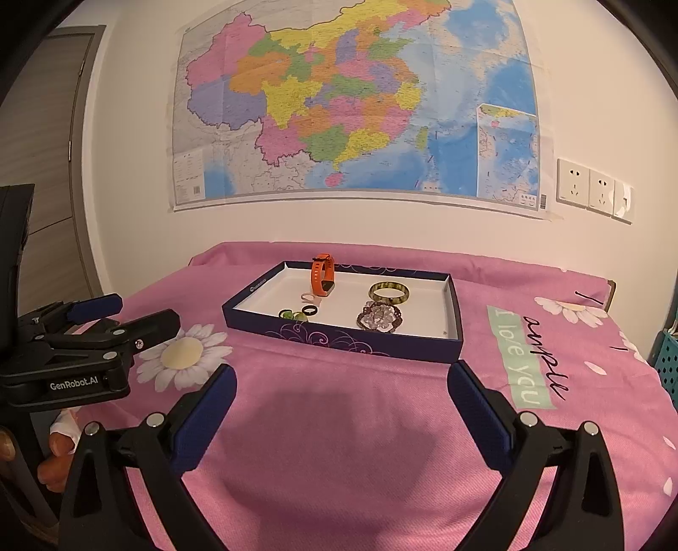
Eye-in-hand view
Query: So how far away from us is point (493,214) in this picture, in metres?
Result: 0.415
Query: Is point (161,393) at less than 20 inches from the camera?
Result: yep
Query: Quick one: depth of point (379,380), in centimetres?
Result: 24.2
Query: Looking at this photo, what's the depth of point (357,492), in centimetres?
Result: 13.8
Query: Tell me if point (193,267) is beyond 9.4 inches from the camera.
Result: yep
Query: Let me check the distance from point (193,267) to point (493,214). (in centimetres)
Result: 67.8
